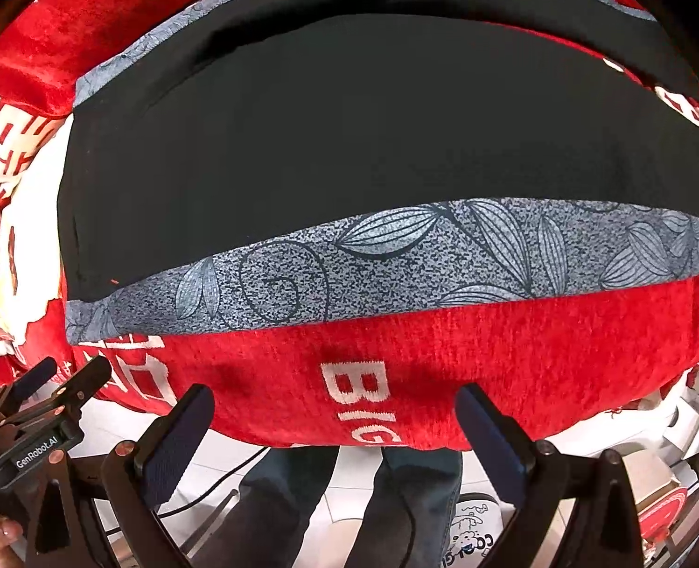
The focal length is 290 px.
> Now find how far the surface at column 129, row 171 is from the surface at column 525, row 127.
273 mm
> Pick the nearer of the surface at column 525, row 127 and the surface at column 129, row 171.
the surface at column 525, row 127
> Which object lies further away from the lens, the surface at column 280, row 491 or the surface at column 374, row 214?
the surface at column 280, row 491
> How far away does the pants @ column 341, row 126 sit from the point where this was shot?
134 mm
